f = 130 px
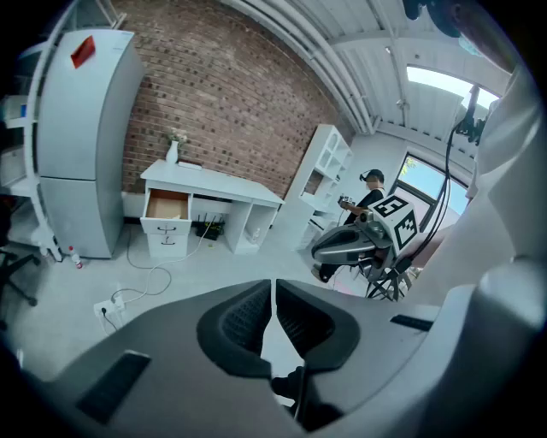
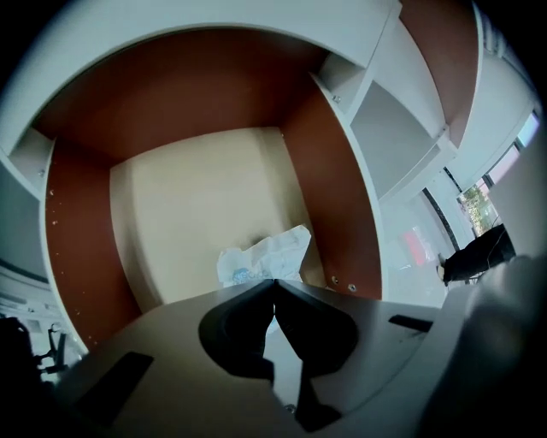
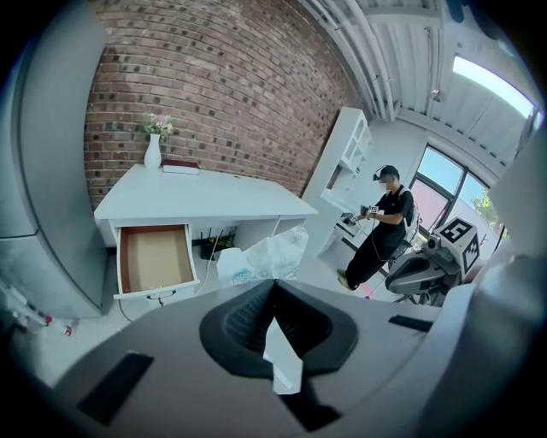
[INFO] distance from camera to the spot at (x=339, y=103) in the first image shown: 1.79 m
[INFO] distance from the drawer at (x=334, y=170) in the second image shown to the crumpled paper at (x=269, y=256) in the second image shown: 0.11 m
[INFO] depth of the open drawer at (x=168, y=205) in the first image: 0.84 m
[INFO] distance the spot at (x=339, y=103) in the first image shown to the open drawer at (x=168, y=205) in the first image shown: 3.01 m
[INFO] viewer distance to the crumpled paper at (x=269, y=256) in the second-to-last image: 0.12 m
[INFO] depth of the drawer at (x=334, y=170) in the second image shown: 0.12 m
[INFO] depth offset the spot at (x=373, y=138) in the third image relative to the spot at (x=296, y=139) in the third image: 0.70 m
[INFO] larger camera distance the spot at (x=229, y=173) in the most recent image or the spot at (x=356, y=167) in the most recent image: the spot at (x=356, y=167) in the most recent image
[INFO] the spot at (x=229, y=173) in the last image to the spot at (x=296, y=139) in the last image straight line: 0.83 m
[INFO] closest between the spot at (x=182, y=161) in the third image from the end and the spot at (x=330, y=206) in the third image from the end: the spot at (x=182, y=161) in the third image from the end
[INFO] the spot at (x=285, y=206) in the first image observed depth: 2.19 m
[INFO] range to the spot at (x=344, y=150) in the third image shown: 1.36 m
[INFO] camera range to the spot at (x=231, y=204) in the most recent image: 0.61 m
